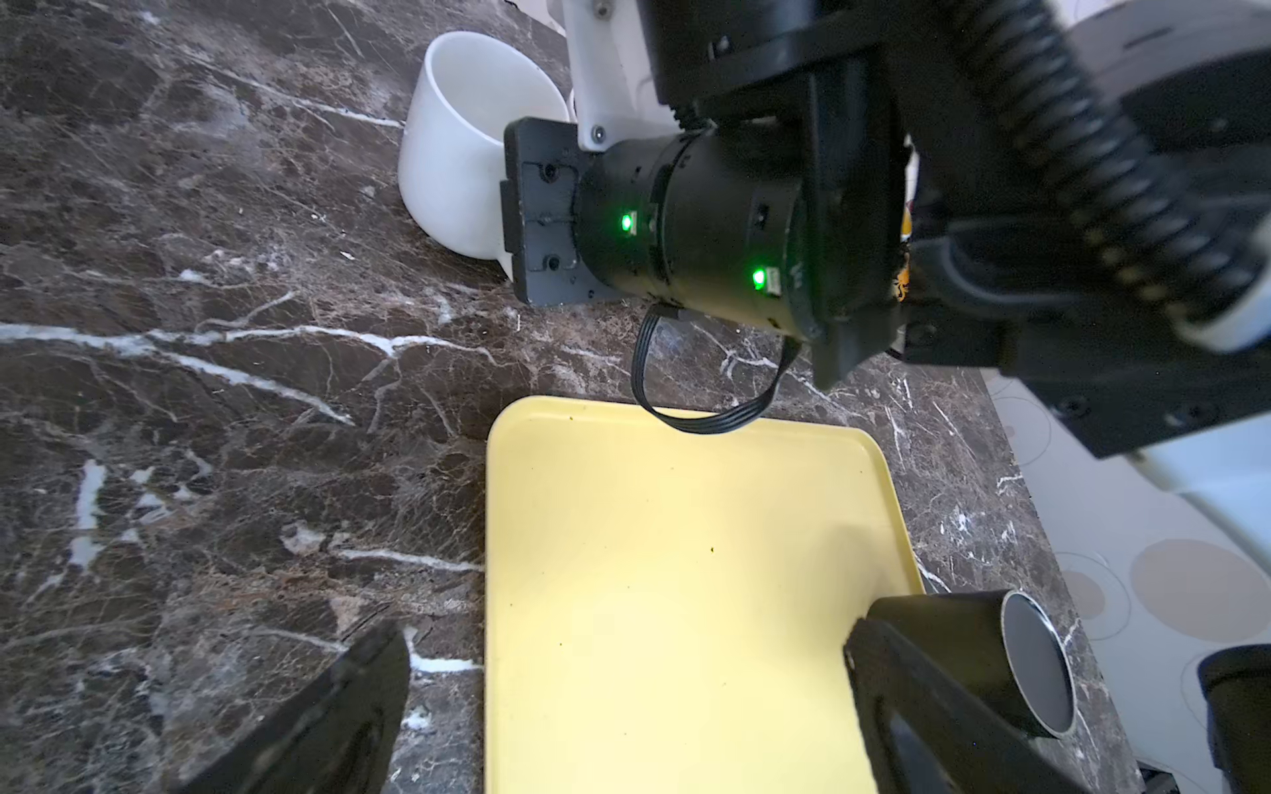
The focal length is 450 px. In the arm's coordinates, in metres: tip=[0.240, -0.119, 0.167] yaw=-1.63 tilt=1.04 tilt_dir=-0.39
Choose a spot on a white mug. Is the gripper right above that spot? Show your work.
White mug: at (461, 157)
Where the gripper would land: (465, 653)
Offset right in the picture ≈ -0.053 m
Offset up in the picture ≈ 0.221 m
Picture right, in the arm's axes = (cos(yaw), sin(yaw)) = (cos(-1.63), sin(-1.63)) = (-0.059, -0.998)
Picture up, in the arm's axes = (-sin(yaw), cos(yaw)) = (0.998, -0.059)
Move = offset right × picture right + offset up × picture up = -0.053 × (-0.059, -0.998) + 0.221 × (0.998, -0.059) = (0.224, 0.040) m
Goal = tip + move = (0.240, -0.119) + (0.224, 0.040) = (0.464, -0.079) m
Length of the move = √(0.224² + 0.040²) = 0.228 m
Lined up (within 0.02 m)? 0.228 ≥ 0.02, so no
